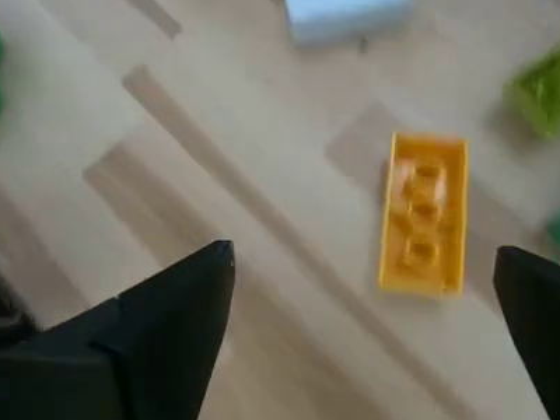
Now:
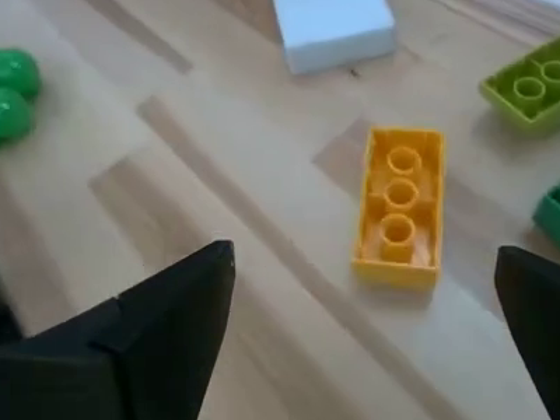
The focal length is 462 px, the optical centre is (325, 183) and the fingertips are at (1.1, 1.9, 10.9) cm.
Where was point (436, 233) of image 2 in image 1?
[460, 255]
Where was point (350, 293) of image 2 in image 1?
[367, 296]
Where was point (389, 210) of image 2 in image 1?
[414, 225]
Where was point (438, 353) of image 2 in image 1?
[451, 354]
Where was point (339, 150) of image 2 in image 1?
[351, 141]
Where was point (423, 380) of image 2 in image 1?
[437, 377]
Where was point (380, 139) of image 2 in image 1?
[403, 146]
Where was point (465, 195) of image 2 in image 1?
[479, 197]
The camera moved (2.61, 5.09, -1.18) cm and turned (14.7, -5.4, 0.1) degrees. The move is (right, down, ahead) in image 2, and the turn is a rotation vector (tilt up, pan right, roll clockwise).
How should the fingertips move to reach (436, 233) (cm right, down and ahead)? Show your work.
Same point in image 1: (460, 255)
Lens distortion: small
Without the rotation = (460, 255) rotated by (-14.7, 5.4, -0.1) degrees = (522, 389)
Parallax in y = 389 − 233 = 156 px
Pixels from centre = 389 − 183 = 206 px
Depth = (focal length × move down − pixels from centre × move ahead) / parallax = (462 × 5.09 − 206 × (-1.18)) / 156 = (2351.58 − (-243.08)) / 156 = 2594.66 / 156 = 16.6 cm
Right of the camera = (x − centre x) × depth / focal length = (436 − 325) × 16.6 / 462 = 4.0 cm
Down from the camera = (y − centre y) × depth / focal length = (233 − 183) × 16.6 / 462 = 1.8 cm
Offset = (right, down, depth) − fingertips = (4.0, 1.8, 16.6) − (1.1, 1.9, 10.9) = (2.9, -0.1, 5.7) cm
Between the fingers? no
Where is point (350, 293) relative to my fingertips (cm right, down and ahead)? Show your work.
Same point in image 1: (367, 296)
Lens distortion: small
Without the rotation = (367, 296) rotated by (-14.7, 5.4, -0.1) degrees = (419, 436)
Parallax in y = 436 − 293 = 143 px
Pixels from centre = 436 − 183 = 253 px
Depth = (focal length × move down − pixels from centre × move ahead) / parallax = (462 × 5.09 − 253 × (-1.18)) / 143 = (2351.58 − (-298.54)) / 143 = 2650.12 / 143 = 18.5 cm
Right of the camera = (x − centre x) × depth / focal length = (350 − 325) × 18.5 / 462 = 1.0 cm
Down from the camera = (y − centre y) × depth / focal length = (293 − 183) × 18.5 / 462 = 4.4 cm
Offset = (right, down, depth) − fingertips = (1.0, 4.4, 18.5) − (1.1, 1.9, 10.9) = (-0.1, 2.5, 7.6) cm
Between the fingers? no
